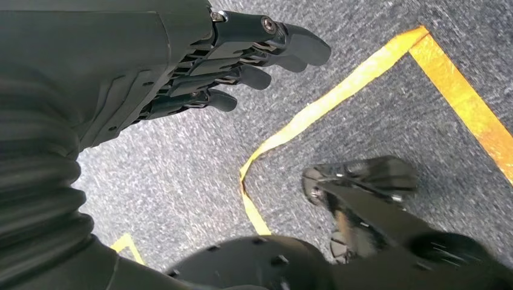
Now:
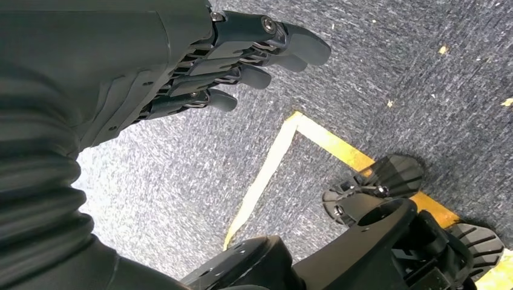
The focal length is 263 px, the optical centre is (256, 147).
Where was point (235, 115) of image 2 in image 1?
hidden
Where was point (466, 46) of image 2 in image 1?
out of view
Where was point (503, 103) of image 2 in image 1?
out of view
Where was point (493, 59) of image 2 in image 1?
out of view
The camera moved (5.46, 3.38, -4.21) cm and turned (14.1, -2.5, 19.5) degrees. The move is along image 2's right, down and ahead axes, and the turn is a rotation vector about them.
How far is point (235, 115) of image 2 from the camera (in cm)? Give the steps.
In image 1: hidden, so can't triangulate
Estimated depth ≈ 70.2 cm
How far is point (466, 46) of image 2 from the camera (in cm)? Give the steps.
In image 1: out of view, so can't triangulate
Estimated depth ≈ 43.9 cm
